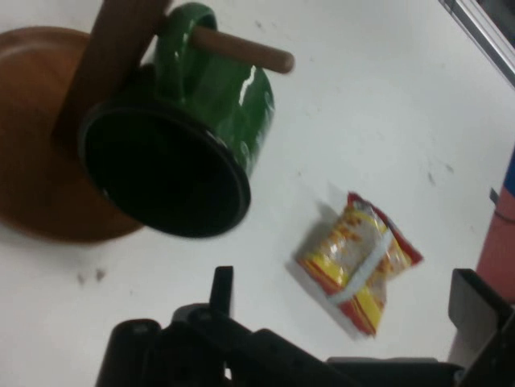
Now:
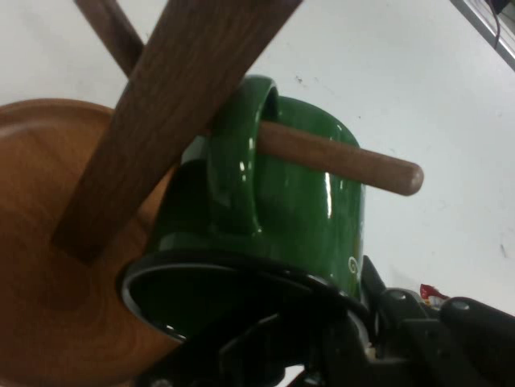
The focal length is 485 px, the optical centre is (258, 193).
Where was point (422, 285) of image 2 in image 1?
[349, 193]
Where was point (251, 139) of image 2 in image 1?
[185, 34]
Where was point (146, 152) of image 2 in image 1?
[118, 48]
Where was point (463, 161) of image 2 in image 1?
[401, 103]
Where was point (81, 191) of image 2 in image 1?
[75, 84]
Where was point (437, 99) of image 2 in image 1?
[383, 50]
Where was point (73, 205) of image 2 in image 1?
[69, 97]
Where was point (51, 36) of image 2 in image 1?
out of view
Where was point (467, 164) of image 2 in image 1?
[405, 106]
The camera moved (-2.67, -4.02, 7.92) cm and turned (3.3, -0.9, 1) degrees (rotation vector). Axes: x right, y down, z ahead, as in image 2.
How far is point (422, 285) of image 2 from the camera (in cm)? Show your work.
Same point in image 1: (349, 193)
Lens distortion: small
With the camera's turn undone = (349, 193) rotated by (-3.3, 0.9, -1) degrees = (357, 219)
Parallax in y = 219 - 285 = -66 px
Pixels from centre = 219 - 193 = 26 px
Depth = (focal length × move down - pixels from centre × move ahead) / parallax = (485 × (-4.02) - 26 × 7.92) / (-66) = (-1949.7 - 205.92) / (-66) = -2155.62 / (-66) = 32.7 cm
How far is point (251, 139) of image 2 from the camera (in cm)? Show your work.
Same point in image 1: (185, 34)
Lens distortion: small
With the camera's turn undone = (185, 34) rotated by (-3.3, 0.9, -1) degrees = (191, 66)
Parallax in y = 66 - 139 = -73 px
Pixels from centre = 66 - 193 = -127 px
Depth = (focal length × move down - pixels from centre × move ahead) / parallax = (485 × (-4.02) - (-127) × 7.92) / (-73) = (-1949.7 - (-1005.84)) / (-73) = -943.86 / (-73) = 12.9 cm
